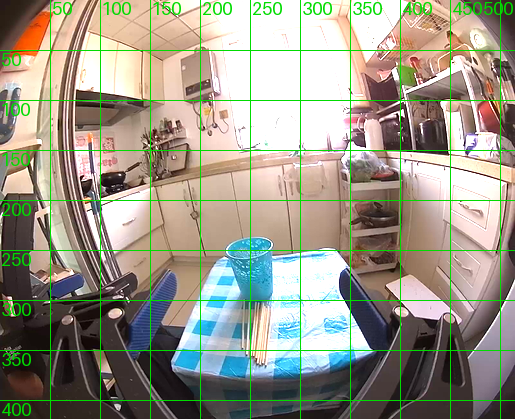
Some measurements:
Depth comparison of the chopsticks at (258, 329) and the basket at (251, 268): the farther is the basket.
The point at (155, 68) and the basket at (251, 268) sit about 2.39 m from each other.
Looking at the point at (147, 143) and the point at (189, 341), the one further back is the point at (147, 143).
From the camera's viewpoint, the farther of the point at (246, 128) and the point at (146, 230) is the point at (246, 128).
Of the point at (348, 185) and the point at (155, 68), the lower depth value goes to the point at (348, 185).
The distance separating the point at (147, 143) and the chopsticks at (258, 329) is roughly 2.14 m.
